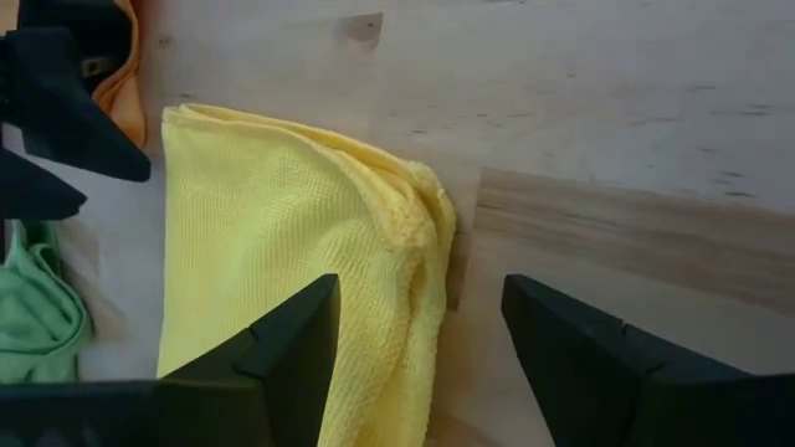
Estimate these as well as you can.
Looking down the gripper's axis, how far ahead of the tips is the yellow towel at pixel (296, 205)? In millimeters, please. The forward offset of the yellow towel at pixel (296, 205) from the gripper's fingertips along the gripper's axis is 40 millimeters.
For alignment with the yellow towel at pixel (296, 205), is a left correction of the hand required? yes
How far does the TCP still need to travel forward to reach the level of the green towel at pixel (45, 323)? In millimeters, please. Only counting the approach direction, the green towel at pixel (45, 323) is forward of the fingertip plane by 162 millimeters.
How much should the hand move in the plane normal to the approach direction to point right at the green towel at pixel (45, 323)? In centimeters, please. The in-plane displacement from the gripper axis to the green towel at pixel (45, 323) amounts to 27.6 centimeters left and 12.2 centimeters down.
